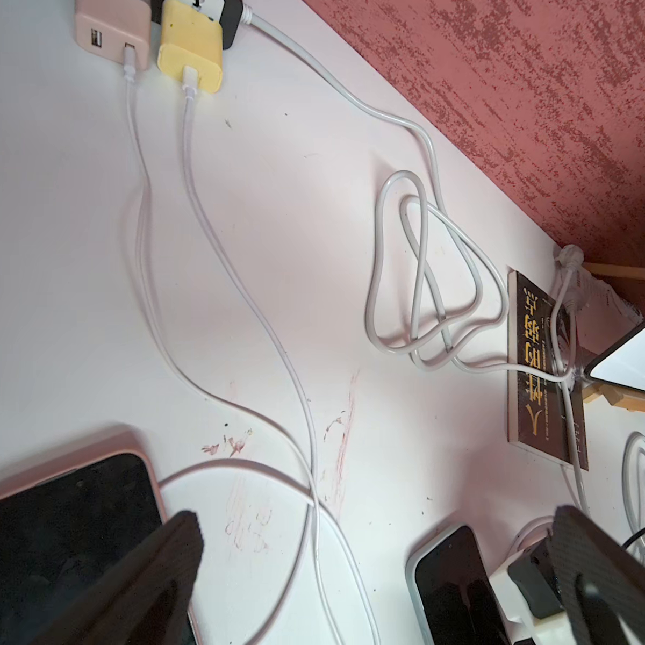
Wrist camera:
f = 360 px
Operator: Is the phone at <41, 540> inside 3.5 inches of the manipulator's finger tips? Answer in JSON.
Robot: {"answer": false}
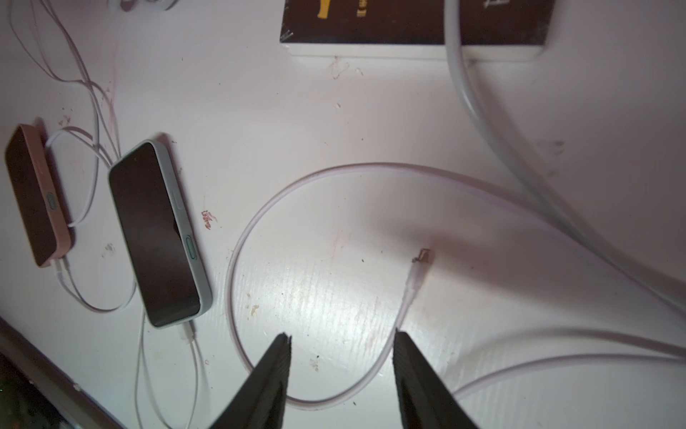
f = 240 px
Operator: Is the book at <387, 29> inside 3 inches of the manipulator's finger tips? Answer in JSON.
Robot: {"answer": false}
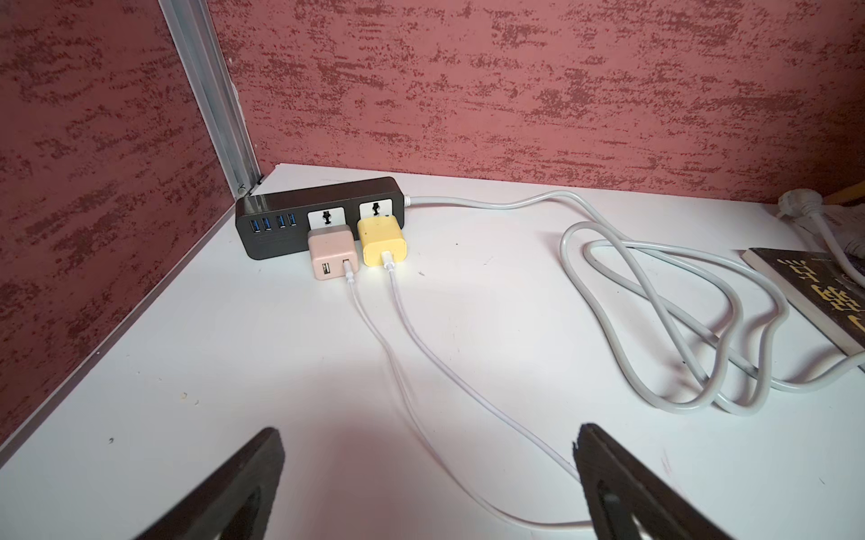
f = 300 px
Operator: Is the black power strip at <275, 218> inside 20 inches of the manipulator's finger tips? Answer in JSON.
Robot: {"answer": true}
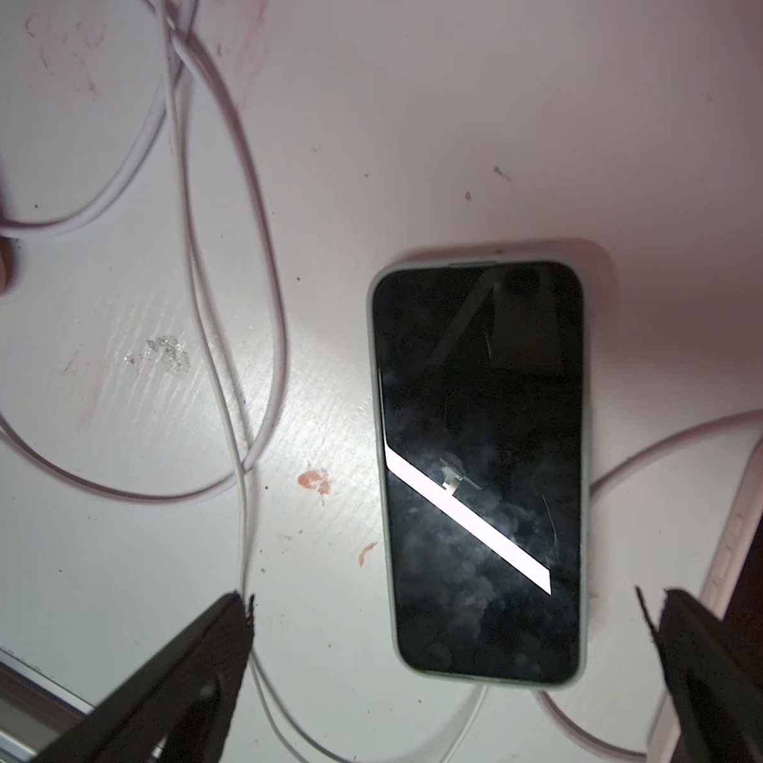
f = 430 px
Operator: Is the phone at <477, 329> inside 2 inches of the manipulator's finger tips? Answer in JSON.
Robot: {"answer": false}
